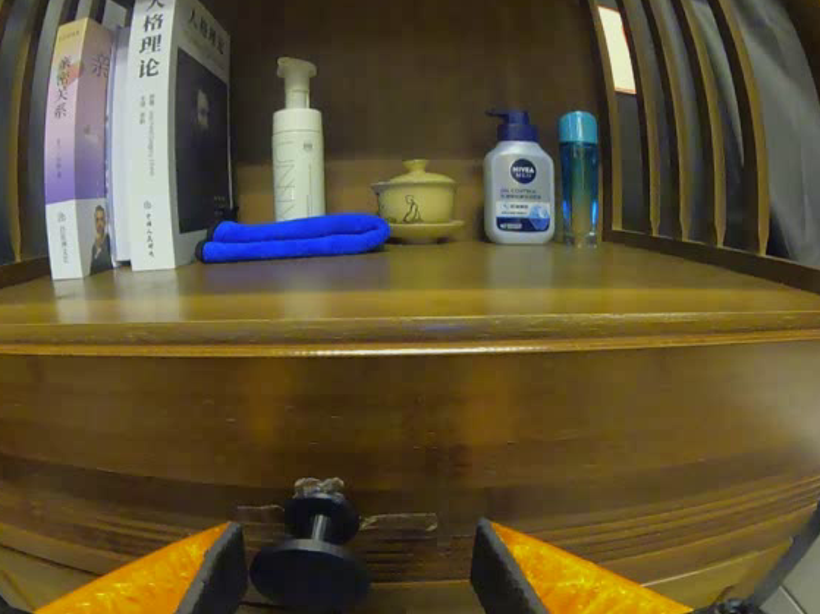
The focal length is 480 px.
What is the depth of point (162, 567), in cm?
10.8
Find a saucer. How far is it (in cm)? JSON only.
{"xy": [429, 233], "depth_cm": 40.3}
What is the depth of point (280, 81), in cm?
44.8
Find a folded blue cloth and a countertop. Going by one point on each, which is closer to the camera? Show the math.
Folded blue cloth: pixel (297, 236), depth: about 33.9 cm
Countertop: pixel (443, 302), depth: about 18.1 cm
Comparison: 18.1 < 33.9
Closer to the camera: countertop
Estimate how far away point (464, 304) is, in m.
0.176
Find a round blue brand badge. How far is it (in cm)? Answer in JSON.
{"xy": [522, 169], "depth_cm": 38.2}
